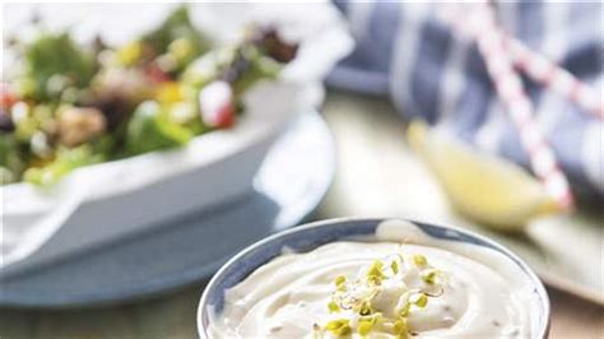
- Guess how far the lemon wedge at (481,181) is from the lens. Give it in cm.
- The lemon wedge at (481,181) lies at roughly 91.1 cm from the camera.
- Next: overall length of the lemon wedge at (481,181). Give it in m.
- A ruler laid along the lemon wedge at (481,181) would read about 0.075 m.
